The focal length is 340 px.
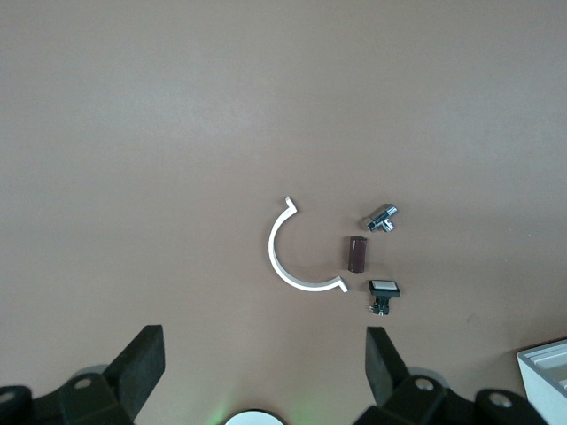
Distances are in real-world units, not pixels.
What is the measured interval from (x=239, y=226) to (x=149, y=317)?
26.1 cm

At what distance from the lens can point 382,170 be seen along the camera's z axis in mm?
601

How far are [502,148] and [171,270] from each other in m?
0.633

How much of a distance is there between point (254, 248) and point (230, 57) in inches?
13.20

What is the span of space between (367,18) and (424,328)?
563 millimetres

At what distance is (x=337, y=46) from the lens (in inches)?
22.30

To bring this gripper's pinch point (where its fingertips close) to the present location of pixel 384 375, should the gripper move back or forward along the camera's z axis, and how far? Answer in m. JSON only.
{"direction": "back", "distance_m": 0.043}

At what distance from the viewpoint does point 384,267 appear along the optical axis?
0.633m

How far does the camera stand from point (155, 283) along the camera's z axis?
25.88 inches

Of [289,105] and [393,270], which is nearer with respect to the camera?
[289,105]

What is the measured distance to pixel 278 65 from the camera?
1.889 feet

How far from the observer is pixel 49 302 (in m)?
0.674

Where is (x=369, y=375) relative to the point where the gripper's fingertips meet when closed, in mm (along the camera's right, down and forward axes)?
(46, 6, -18)

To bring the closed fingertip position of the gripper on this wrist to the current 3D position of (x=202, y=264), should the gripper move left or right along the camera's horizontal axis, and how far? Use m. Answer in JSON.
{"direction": "left", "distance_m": 0.147}

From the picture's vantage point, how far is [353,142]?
1.949 feet

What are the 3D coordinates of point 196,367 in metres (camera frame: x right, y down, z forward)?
(-0.181, 0.305, 0.687)

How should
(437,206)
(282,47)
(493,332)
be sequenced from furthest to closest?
(493,332)
(437,206)
(282,47)

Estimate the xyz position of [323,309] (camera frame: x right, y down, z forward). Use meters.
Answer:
(0.071, 0.177, 0.653)

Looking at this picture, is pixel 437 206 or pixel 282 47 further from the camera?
pixel 437 206

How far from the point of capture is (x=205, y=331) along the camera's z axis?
0.672m

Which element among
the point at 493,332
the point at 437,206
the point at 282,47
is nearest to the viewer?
the point at 282,47

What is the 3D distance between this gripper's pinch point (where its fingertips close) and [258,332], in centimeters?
53.1

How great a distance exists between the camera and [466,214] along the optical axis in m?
0.609

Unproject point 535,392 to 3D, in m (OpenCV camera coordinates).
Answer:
(0.447, 0.317, 0.612)

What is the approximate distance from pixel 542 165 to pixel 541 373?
357mm

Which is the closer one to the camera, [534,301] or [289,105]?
[289,105]

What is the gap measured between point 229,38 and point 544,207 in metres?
0.620
